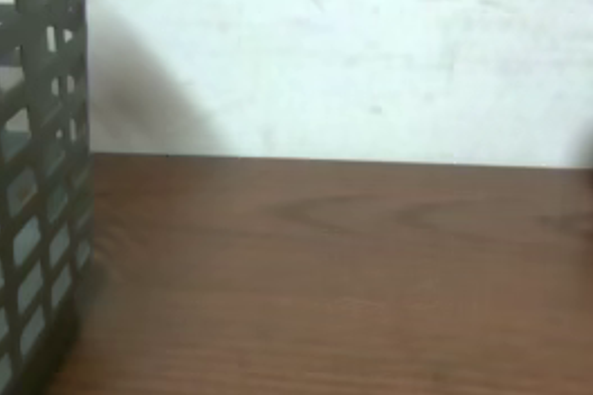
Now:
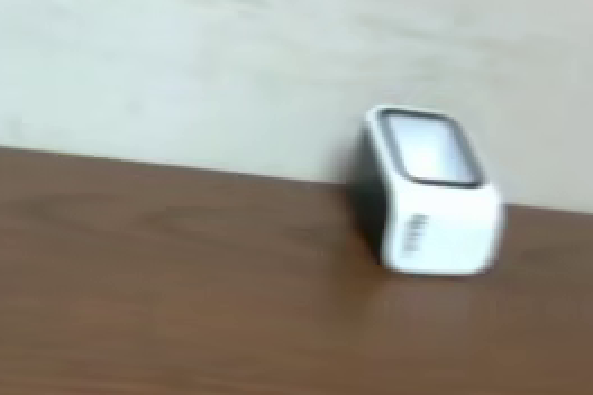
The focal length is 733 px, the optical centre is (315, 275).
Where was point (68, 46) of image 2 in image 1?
[313, 56]
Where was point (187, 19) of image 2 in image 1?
[425, 15]
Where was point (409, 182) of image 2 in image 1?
out of view
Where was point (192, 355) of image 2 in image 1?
[452, 350]
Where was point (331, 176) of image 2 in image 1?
[584, 161]
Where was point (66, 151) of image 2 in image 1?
[314, 156]
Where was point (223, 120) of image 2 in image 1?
[464, 112]
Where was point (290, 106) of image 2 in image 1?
[534, 91]
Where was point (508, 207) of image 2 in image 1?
out of view
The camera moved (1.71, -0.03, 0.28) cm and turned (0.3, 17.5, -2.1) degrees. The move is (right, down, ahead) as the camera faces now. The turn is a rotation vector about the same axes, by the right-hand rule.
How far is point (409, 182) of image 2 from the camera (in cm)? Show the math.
Match in image 1: out of view, so can't triangulate
Depth by eye: about 51.3 cm
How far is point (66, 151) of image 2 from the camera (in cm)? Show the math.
Match in image 1: (314, 156)
Lens distortion: small
Corrected for the turn = (314, 156) rotated by (-0.3, -17.5, 2.1) degrees = (88, 150)
Disparity in x = 88 - 66 = 22 px
Pixels from centre = 88 - 315 = -227 px
Depth = (focal length * move right - pixels from centre * move ahead) / disparity = (733 * 1.71 - (-227) * 0.28) / 22 = (1253.43 - (-63.56)) / 22 = 1316.99 / 22 = 59.9 cm
